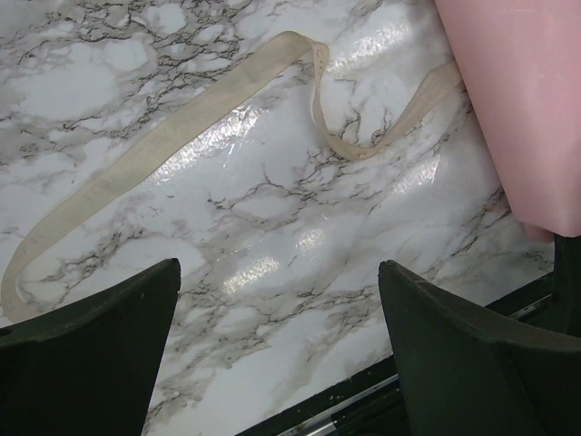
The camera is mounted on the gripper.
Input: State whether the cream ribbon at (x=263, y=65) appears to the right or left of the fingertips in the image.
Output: left
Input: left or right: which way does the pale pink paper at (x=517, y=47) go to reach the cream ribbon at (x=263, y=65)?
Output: left
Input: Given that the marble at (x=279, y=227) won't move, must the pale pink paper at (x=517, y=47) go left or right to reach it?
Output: left
